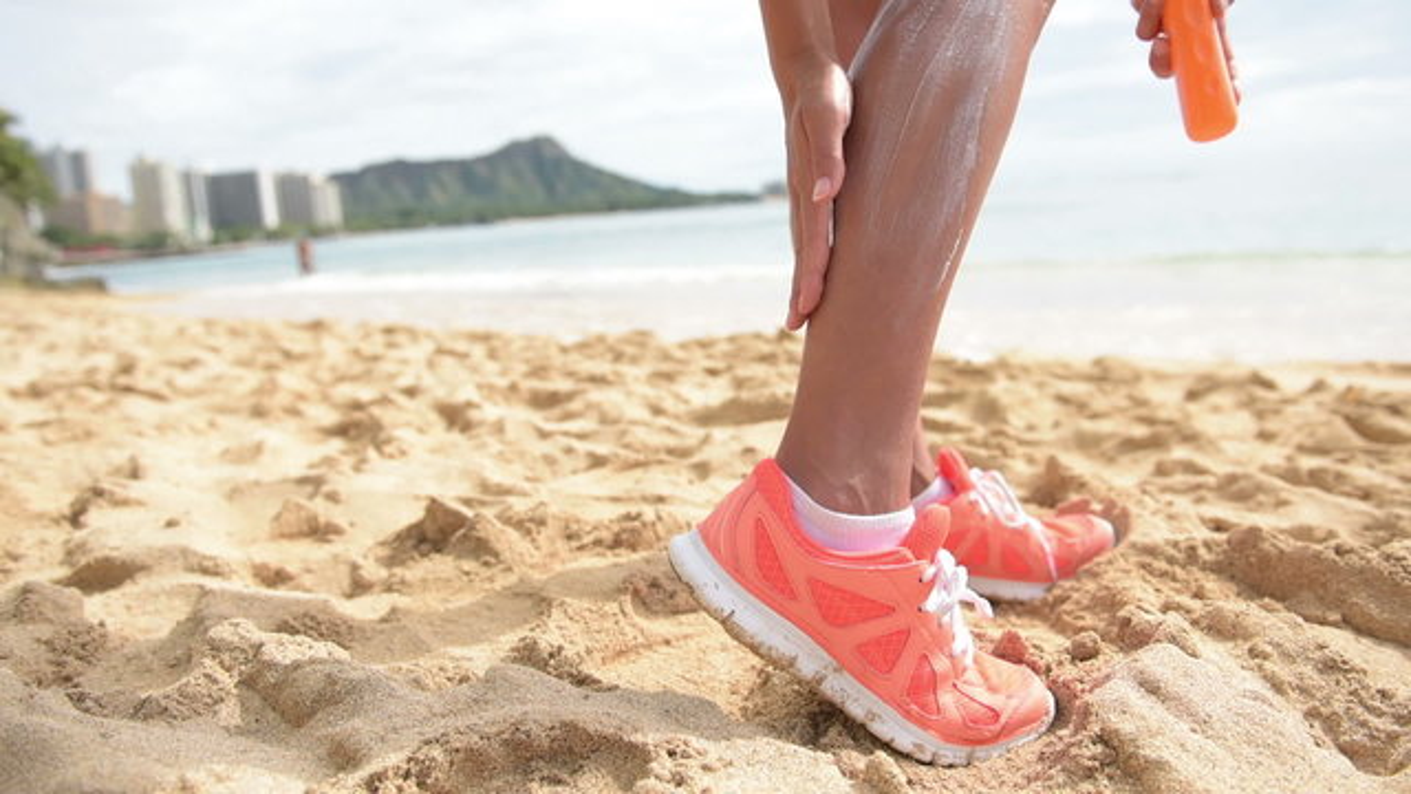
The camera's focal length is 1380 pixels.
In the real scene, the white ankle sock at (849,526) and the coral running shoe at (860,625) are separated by 6cm, point to point.
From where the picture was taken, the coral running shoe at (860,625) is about 82cm away.
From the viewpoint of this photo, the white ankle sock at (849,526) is 83cm away.
